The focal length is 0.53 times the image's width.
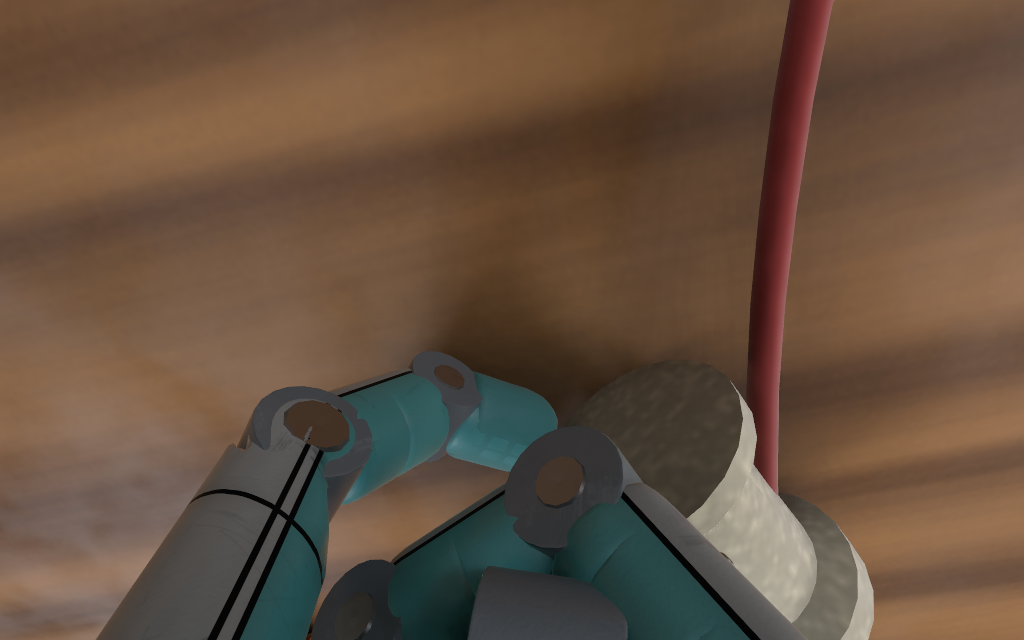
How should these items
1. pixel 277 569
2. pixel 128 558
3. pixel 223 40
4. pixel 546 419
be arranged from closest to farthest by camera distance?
pixel 277 569, pixel 223 40, pixel 546 419, pixel 128 558

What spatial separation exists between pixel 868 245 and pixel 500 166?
0.075 meters

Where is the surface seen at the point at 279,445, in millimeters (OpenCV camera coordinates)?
(-31, 17, 74)

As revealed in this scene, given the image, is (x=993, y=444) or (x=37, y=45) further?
(x=993, y=444)

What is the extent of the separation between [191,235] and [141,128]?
0.067 ft

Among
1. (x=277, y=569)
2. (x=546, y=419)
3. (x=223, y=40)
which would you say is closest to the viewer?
(x=277, y=569)

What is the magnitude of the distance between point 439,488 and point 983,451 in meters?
0.134

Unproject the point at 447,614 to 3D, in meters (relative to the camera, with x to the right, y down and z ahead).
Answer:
(-0.008, 0.038, 0.071)

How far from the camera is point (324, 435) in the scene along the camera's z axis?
79 mm

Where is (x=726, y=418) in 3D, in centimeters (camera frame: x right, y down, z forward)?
(3.7, 1.7, 9.5)

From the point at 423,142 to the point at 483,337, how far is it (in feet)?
0.138

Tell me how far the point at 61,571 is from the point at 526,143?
0.567 ft

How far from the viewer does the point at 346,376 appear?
125 mm

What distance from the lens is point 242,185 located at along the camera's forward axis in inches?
4.13

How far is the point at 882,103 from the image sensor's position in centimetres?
9.8

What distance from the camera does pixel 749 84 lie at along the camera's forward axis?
9.7 cm

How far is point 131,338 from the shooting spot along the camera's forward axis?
0.120 m

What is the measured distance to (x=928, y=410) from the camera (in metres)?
0.129

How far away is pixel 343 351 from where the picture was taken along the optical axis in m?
0.122

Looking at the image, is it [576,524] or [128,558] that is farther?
[128,558]

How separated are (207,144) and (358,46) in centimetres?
3.4

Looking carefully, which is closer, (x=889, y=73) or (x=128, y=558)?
(x=889, y=73)

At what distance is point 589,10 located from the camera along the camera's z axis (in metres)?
0.091
